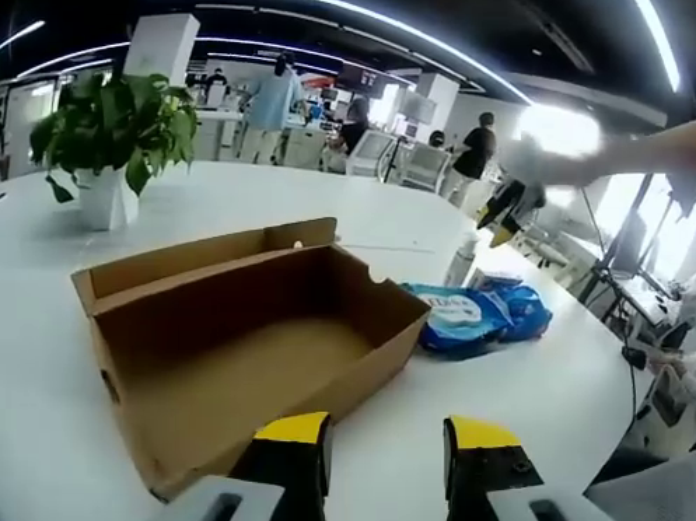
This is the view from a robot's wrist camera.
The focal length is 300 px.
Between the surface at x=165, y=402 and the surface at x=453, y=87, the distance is 629 cm.
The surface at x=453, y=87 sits 490 cm from the camera.
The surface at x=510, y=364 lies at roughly 37 cm from the camera.
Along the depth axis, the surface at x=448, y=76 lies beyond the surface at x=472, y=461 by 470 cm.
